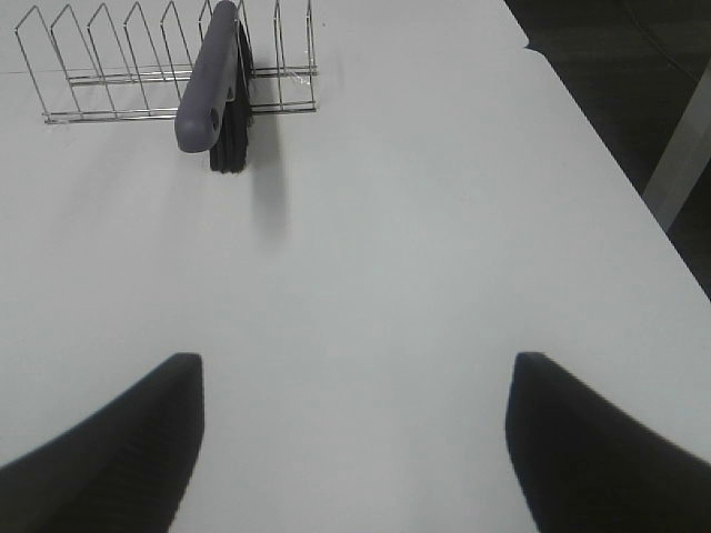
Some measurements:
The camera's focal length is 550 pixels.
Find a brush and give the pixel. Don't guess: give NOT_FOUND if it isn't shown.
(211, 83)

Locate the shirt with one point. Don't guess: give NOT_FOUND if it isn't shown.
NOT_FOUND

Where along the depth axis is the spot at pixel (543, 26), counting from the camera in centimeters?
About 244.8 cm from the camera.

please estimate depth for the spot at pixel (311, 272)
Answer in centimeters.
Looks like 46.7 cm.

